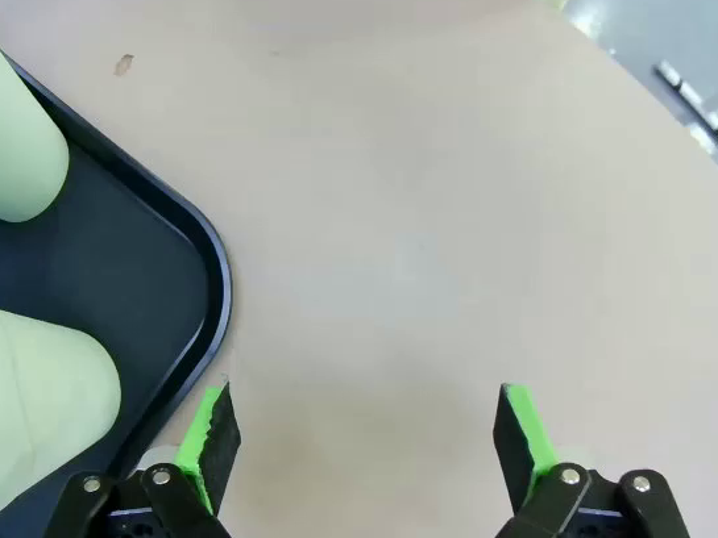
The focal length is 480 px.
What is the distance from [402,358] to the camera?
0.836 feet

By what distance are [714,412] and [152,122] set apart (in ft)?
1.43

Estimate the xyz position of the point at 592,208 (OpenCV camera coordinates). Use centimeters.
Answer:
(15.2, -4.0, 28.7)

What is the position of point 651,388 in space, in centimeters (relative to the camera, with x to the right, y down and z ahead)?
(19.7, 8.0, 27.4)

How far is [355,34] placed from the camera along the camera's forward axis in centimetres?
28.2

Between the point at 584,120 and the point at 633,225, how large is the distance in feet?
0.26

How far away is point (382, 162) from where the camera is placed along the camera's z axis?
270 mm

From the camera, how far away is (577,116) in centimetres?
29.6

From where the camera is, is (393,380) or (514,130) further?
(514,130)

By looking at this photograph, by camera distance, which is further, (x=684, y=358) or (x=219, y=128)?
(x=684, y=358)

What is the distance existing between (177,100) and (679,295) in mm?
357

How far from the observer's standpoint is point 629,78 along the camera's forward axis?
0.31 meters

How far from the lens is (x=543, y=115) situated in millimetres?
292

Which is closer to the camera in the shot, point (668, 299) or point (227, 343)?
point (227, 343)

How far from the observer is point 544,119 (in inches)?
11.48

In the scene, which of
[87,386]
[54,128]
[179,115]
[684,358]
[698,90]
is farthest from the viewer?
[698,90]

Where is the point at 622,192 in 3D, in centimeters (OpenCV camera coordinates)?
(18.1, -5.3, 29.2)

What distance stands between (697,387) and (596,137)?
196 millimetres

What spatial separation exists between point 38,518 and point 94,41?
0.30 metres

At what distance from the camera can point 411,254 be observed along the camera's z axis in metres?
0.26

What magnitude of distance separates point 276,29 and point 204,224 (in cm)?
13.7

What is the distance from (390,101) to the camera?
27.7 centimetres

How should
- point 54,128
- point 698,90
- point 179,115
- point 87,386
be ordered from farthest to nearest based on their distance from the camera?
1. point 698,90
2. point 179,115
3. point 54,128
4. point 87,386
